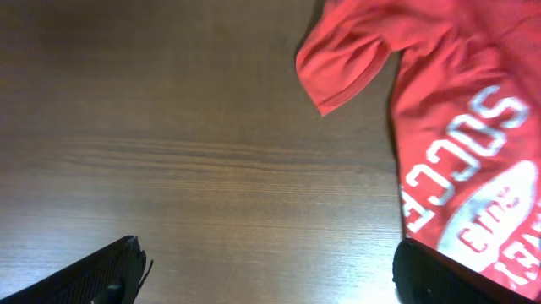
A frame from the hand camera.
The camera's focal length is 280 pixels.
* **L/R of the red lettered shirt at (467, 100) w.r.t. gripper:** right
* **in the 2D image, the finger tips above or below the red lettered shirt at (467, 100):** below
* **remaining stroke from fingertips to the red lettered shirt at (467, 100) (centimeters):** 22.1
